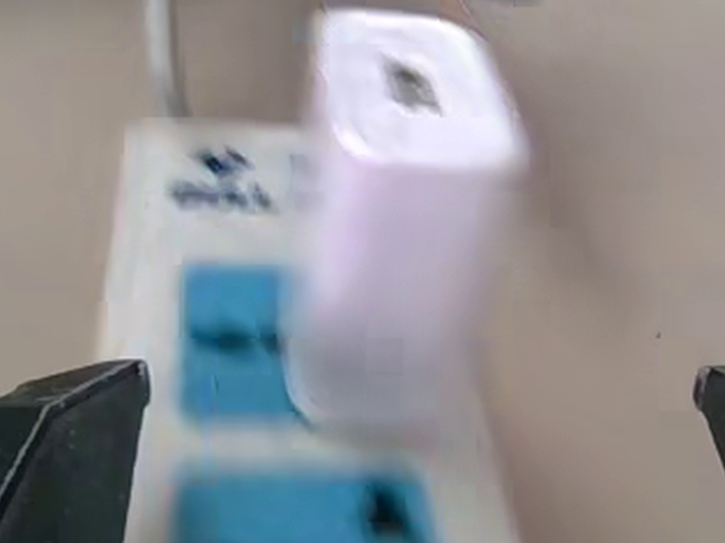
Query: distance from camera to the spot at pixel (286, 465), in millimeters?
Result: 118 millimeters
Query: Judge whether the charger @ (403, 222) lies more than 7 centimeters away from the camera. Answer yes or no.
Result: Yes
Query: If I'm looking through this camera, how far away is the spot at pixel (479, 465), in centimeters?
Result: 12.0 centimeters
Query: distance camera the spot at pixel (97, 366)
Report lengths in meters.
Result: 0.101 meters
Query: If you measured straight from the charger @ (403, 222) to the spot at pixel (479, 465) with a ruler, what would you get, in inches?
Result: 1.4 inches
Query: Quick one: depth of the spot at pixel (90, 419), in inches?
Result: 3.3 inches
